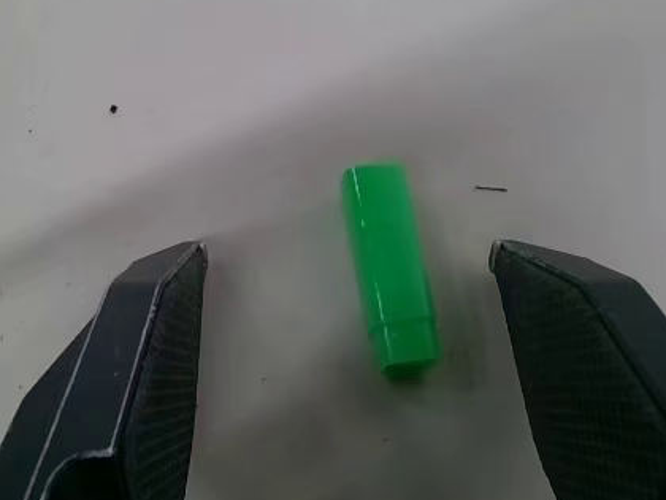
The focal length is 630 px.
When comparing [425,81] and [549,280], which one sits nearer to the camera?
[549,280]

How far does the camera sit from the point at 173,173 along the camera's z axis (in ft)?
0.368

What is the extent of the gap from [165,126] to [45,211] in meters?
0.027

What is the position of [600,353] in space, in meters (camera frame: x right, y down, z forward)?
(0.029, 0.011, 0.073)

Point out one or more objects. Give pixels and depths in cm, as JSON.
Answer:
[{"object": "cap", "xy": [389, 269], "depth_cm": 10.0}]

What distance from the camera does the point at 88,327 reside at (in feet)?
0.225

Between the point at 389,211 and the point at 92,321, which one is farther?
the point at 389,211

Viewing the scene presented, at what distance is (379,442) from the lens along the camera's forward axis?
0.099 m

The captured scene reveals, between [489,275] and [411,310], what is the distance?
0.067 ft

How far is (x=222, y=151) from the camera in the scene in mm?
115

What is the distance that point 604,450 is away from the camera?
0.241ft

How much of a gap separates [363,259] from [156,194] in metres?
0.039

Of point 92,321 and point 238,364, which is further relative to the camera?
point 238,364

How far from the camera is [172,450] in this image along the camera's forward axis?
0.239 ft

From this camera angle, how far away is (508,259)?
95 millimetres

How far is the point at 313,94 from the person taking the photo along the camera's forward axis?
122 millimetres

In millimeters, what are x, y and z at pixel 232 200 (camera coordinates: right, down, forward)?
(-18, -9, 111)
